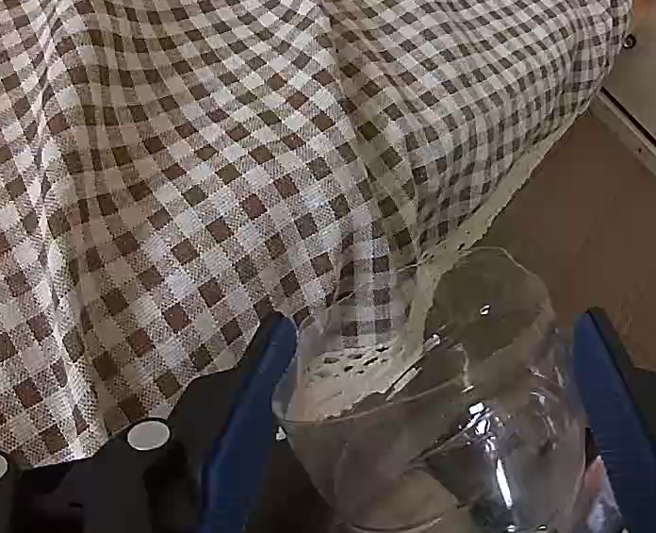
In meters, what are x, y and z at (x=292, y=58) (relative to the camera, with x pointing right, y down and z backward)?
(-0.015, -0.076, -0.205)

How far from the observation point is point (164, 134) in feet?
0.61

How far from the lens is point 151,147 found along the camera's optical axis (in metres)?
0.18

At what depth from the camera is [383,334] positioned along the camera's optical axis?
223 millimetres

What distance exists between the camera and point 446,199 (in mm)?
248

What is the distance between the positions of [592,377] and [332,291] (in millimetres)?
111

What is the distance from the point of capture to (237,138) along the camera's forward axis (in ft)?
0.61

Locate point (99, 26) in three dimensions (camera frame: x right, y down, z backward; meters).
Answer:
(-0.082, -0.078, -0.177)

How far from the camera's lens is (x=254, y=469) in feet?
0.30

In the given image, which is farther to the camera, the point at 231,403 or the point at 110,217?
the point at 110,217

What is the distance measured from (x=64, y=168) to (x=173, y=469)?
0.346 feet

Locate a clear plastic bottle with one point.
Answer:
[438, 439]

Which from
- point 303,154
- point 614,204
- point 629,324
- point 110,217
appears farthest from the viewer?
point 614,204

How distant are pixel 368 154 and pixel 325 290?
5.3 centimetres

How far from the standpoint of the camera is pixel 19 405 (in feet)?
0.45

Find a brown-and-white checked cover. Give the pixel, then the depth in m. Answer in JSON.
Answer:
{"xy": [108, 14], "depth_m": 0.182}

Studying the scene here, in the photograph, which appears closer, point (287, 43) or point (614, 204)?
point (287, 43)

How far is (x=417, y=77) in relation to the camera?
234mm

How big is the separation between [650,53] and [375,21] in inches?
36.13
